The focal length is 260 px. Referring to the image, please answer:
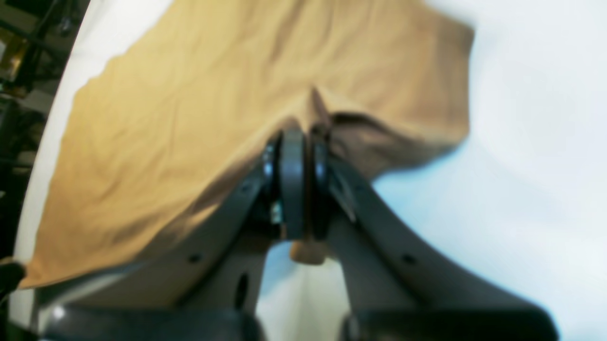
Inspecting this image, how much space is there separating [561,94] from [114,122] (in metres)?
0.498

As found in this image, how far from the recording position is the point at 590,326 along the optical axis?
0.312ft

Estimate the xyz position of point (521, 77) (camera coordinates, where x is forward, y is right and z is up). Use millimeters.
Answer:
(130, 110, 47)

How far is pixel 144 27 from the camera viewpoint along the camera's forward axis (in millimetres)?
442

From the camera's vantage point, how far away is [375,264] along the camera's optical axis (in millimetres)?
63

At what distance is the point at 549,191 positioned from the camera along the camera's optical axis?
11.2cm

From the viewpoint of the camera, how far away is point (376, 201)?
78mm

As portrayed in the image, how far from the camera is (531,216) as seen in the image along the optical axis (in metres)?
0.113

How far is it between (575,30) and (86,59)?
0.811 meters

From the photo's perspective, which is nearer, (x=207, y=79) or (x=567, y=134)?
(x=567, y=134)

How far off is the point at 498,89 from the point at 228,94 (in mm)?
224

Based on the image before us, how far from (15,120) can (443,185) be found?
1034mm

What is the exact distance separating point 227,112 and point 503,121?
0.729 ft

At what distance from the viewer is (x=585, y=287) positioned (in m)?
0.099

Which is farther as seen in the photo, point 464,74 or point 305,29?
point 305,29

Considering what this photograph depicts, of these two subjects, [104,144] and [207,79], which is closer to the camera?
[207,79]

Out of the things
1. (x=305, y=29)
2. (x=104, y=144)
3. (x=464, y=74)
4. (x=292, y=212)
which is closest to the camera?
(x=292, y=212)

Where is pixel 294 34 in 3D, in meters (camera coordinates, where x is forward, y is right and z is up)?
(0.233, -0.009, 0.122)

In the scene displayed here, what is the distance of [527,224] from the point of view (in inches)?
4.45

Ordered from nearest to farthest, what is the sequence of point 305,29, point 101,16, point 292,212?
point 292,212 → point 305,29 → point 101,16

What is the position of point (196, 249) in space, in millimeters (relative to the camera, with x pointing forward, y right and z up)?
(62, -26, -19)

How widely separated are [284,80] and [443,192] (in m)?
0.156

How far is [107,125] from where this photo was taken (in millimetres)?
409
